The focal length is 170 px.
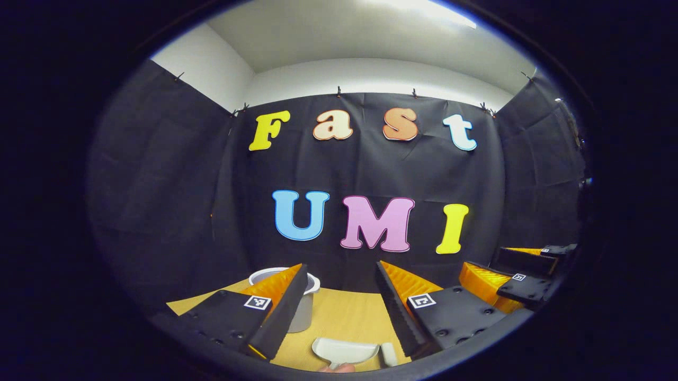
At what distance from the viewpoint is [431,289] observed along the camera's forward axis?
80 millimetres

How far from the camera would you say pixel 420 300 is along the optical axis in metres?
0.062

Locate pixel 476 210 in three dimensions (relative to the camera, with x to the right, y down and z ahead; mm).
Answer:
(535, 79, 493)

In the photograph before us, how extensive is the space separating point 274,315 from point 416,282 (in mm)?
93

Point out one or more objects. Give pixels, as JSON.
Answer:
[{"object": "pale grey garbage bin", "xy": [306, 312]}, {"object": "white dustpan", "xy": [344, 351]}, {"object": "small white broom", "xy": [389, 353]}, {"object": "wooden desktop", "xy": [344, 315]}]

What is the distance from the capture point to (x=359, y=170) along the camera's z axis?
0.614m

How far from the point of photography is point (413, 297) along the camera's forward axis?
6.7 centimetres

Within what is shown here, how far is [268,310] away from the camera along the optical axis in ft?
0.198

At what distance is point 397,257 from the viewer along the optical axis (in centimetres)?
56.1

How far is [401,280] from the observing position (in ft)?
0.329

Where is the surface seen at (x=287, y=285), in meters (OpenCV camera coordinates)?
(-0.035, 0.073, 0.097)

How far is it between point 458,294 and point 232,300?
120mm

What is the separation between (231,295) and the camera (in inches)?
2.47
